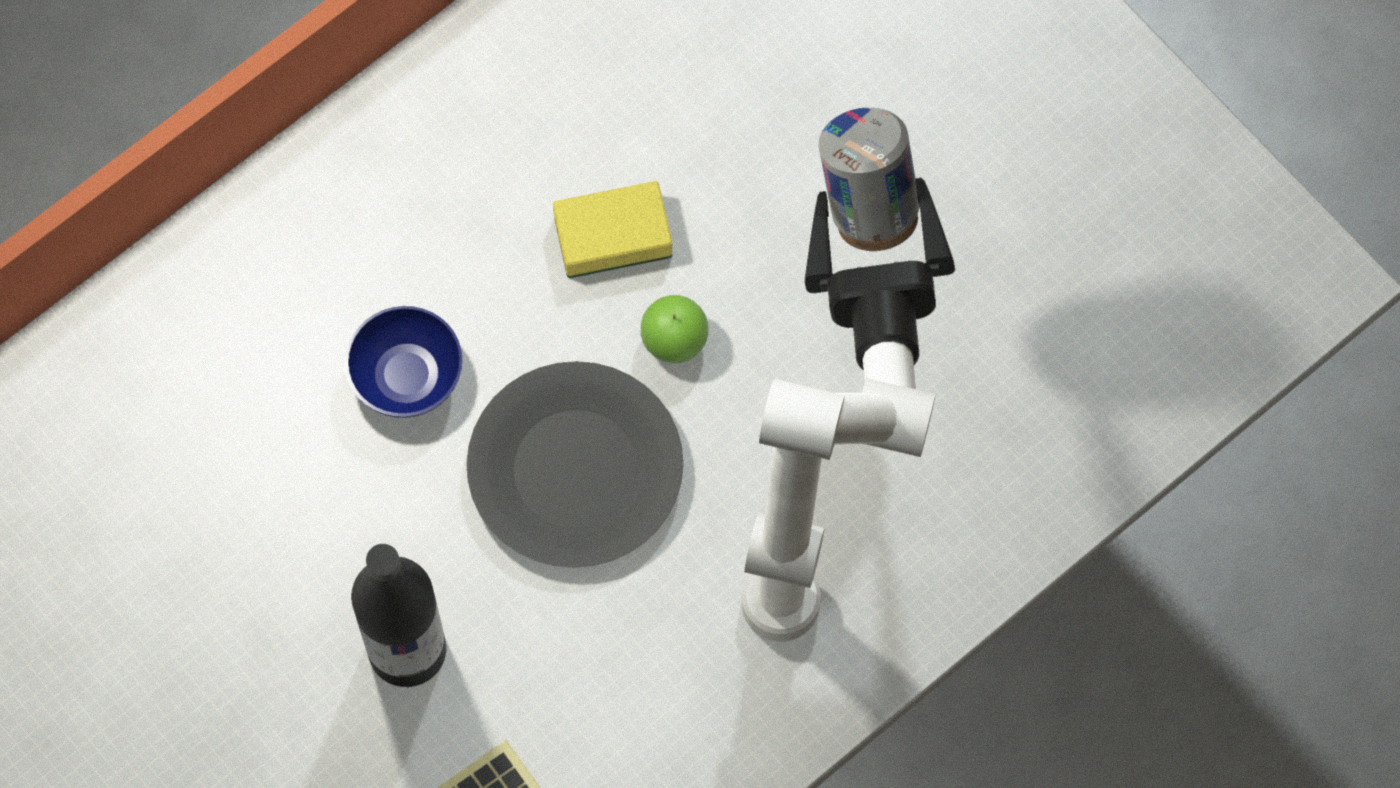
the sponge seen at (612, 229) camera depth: 378 cm
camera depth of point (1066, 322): 379 cm
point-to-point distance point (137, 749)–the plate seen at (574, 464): 50 cm
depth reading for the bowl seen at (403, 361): 377 cm
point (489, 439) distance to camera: 373 cm
